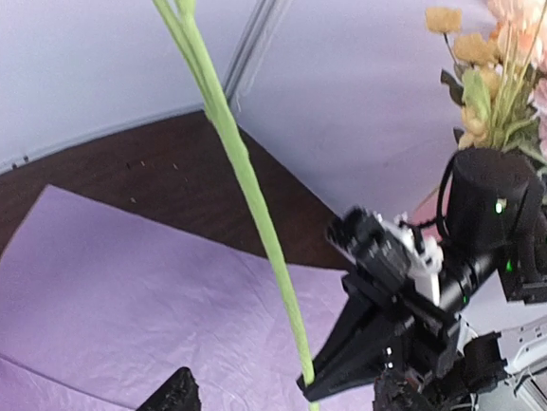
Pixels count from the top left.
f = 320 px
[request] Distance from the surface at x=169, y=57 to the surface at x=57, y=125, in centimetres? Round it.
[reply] 24 centimetres
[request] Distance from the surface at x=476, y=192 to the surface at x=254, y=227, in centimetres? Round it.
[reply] 39 centimetres
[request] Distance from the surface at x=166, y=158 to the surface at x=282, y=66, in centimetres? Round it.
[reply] 33 centimetres
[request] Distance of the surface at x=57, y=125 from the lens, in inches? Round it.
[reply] 18 inches
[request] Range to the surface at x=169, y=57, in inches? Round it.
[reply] 22 inches
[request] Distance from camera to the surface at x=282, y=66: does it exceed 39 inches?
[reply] no
